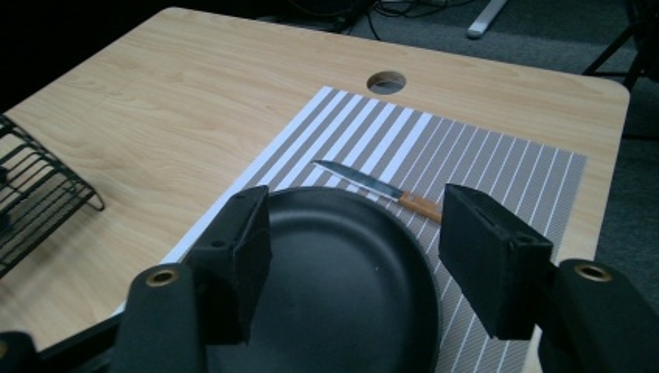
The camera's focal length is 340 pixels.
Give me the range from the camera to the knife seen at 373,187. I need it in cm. Approx. 33.1 cm.
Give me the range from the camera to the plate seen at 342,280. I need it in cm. Approx. 27.8 cm.
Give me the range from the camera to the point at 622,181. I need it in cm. Approx. 103.4 cm.
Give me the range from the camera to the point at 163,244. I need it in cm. Approx. 33.6 cm.
